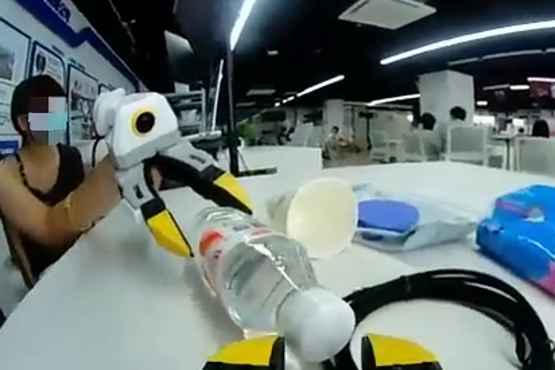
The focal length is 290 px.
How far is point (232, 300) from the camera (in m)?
0.141
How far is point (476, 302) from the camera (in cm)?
16.9
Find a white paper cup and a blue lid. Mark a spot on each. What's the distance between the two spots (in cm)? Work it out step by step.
White paper cup: pixel (315, 213), depth ≈ 25.1 cm
Blue lid: pixel (376, 213), depth ≈ 33.1 cm
Difference across the image ≈ 7.1 cm
Depth difference = 33.1 − 25.1 = 8.0 cm
Total distance = √(difference across the image² + depth difference²) = √(7.1² + 8.0²) = 10.7 cm
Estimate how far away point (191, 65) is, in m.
1.424
